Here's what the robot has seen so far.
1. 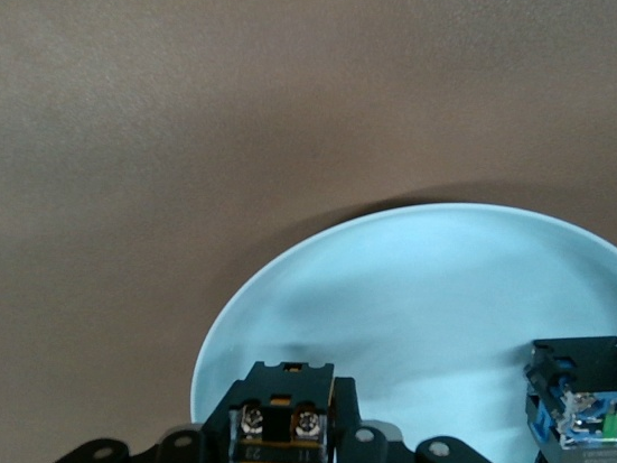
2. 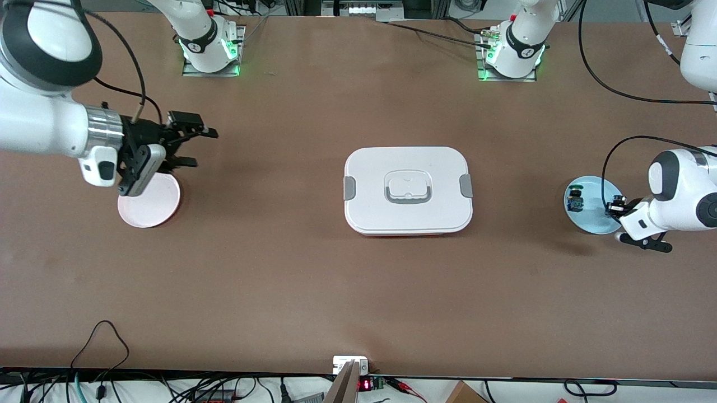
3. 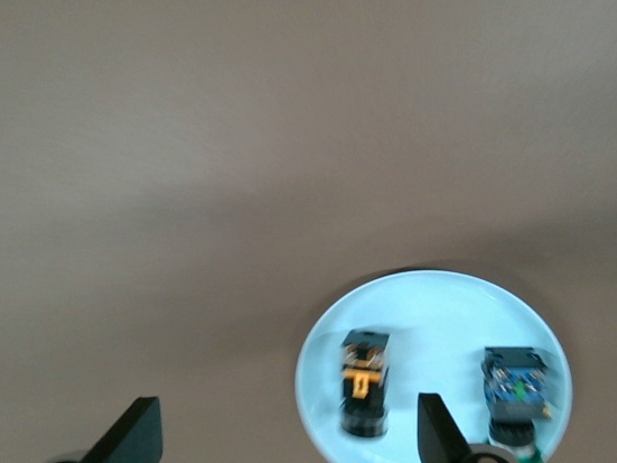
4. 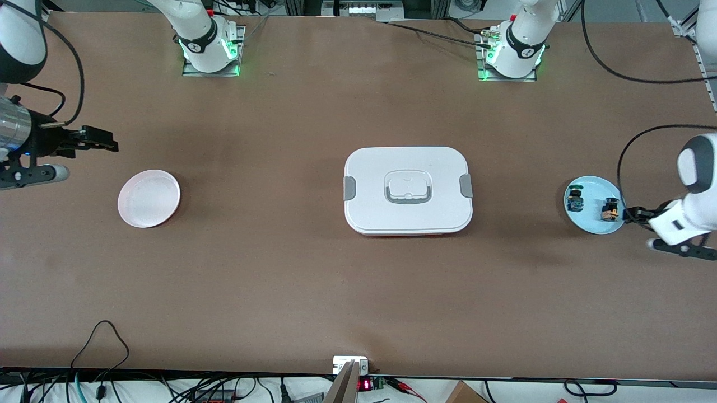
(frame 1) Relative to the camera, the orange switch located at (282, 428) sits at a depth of 12 centimetres.
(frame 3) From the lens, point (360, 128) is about 28 centimetres away.
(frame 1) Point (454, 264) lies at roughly 15 centimetres from the camera.
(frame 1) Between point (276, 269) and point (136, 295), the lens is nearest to point (276, 269).
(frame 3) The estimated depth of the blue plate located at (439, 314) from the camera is 29 centimetres.
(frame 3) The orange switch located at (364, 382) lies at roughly 28 centimetres from the camera.
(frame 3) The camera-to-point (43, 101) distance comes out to 31 centimetres.
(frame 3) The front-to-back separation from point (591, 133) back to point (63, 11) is 4 centimetres.
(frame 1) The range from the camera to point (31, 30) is 14 centimetres.
